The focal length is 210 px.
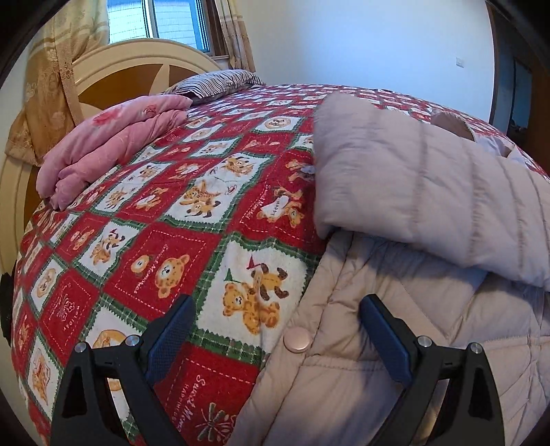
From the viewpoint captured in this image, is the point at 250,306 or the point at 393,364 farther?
the point at 250,306

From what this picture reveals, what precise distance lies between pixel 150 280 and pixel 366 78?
7.086 feet

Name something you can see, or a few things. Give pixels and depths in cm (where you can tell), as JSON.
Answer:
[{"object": "red teddy-bear patchwork bedspread", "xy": [171, 240], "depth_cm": 18.2}, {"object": "round snap button", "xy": [298, 338], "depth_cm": 9.7}, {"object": "folded pink quilt", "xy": [113, 151], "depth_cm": 38.4}, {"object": "striped pillow", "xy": [216, 84], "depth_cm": 85.6}, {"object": "cream headboard", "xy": [113, 69]}, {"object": "folded sleeve", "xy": [412, 178], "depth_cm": 11.2}]

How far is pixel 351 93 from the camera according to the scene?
0.707 m

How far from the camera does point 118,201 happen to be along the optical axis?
0.260 meters

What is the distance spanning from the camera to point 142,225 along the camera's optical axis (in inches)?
8.09

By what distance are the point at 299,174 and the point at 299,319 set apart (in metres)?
0.173

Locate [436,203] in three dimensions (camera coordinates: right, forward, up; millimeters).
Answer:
(99, 103, 21)

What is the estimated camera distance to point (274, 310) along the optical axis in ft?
0.414

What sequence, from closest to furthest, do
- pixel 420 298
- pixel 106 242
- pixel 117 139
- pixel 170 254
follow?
1. pixel 420 298
2. pixel 170 254
3. pixel 106 242
4. pixel 117 139

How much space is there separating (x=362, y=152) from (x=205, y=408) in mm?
188

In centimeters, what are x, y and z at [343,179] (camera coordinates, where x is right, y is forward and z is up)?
(4.3, 12.8, 3.6)

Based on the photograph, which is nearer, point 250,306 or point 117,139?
point 250,306

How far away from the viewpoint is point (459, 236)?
0.096 meters

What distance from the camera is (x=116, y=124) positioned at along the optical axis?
0.384 metres

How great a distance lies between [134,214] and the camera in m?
0.224

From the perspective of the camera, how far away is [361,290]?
0.118 m

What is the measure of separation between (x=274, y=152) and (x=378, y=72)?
6.380ft
